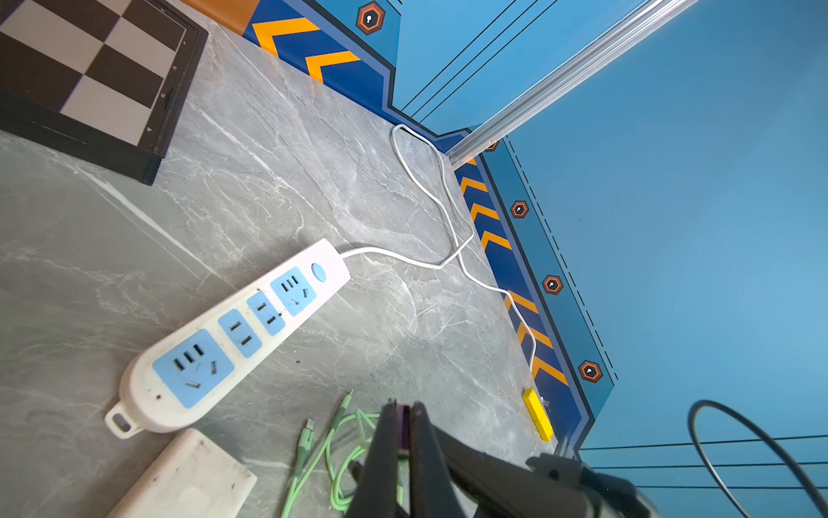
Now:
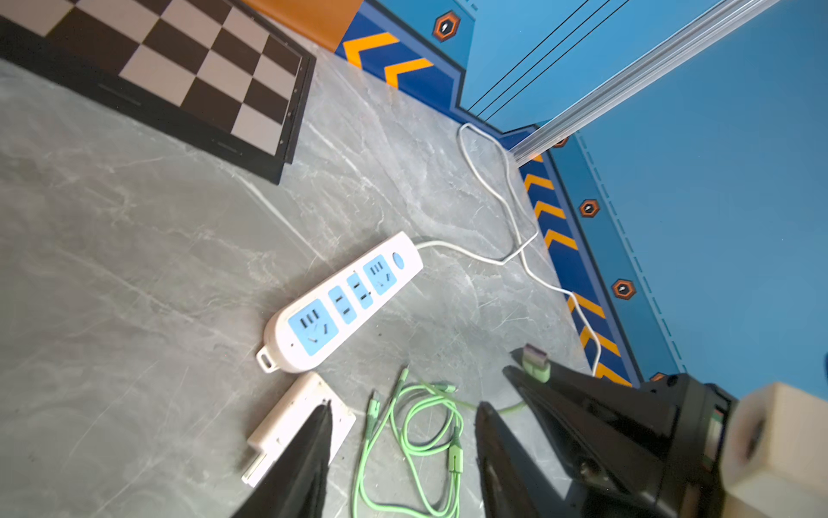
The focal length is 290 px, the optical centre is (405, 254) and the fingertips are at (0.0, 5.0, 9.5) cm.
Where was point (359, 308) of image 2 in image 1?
[264, 334]
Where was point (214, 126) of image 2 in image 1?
[28, 101]
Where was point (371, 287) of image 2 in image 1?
[281, 306]
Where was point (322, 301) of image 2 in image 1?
[210, 332]
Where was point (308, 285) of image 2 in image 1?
[195, 312]
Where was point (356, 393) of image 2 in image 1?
[266, 439]
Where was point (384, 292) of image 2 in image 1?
[300, 311]
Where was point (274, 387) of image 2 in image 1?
[135, 457]
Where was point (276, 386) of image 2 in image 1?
[139, 454]
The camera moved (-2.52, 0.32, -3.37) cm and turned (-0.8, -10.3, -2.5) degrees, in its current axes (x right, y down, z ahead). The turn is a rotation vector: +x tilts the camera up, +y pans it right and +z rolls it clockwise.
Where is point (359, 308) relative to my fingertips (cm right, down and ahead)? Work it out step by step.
In image 1: (264, 334)
Lens distortion: small
With the camera's turn undone = (264, 334) rotated by (0.8, 10.3, 2.5) degrees = (321, 320)
Disparity in x = 321 − 359 = -38 px
Pixels from centre = 321 − 405 = -84 px
Depth = (focal length × move right − pixels from centre × move ahead) ÷ disparity = (290 × (-2.52) − (-84) × (-3.37)) ÷ (-38) = (-730.8 − 283.08) ÷ (-38) = -1013.88 ÷ (-38) = 26.7 cm
Right of the camera ≈ -4.2 cm
Down from the camera ≈ 4.6 cm
From the fingertips = (right, down, depth) − fingertips = (-4.2, 4.6, 26.7) − (0.0, 5.0, 9.5) = (-4.2, -0.4, 17.2) cm
Between the fingers? no
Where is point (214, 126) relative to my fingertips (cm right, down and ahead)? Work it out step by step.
In image 1: (28, 101)
Lens distortion: small
With the camera's turn undone = (28, 101) rotated by (0.8, 10.3, 2.5) degrees = (146, 111)
Disparity in x = 146 − 214 = -68 px
Pixels from centre = 146 − 405 = -259 px
Depth = (focal length × move right − pixels from centre × move ahead) ÷ disparity = (290 × (-2.52) − (-259) × (-3.37)) ÷ (-68) = (-730.8 − 872.83) ÷ (-68) = -1603.63 ÷ (-68) = 23.6 cm
Right of the camera ≈ -15.6 cm
Down from the camera ≈ -9.7 cm
From the fingertips = (right, down, depth) − fingertips = (-15.6, -9.7, 23.6) − (0.0, 5.0, 9.5) = (-15.6, -14.7, 14.1) cm
Between the fingers? no
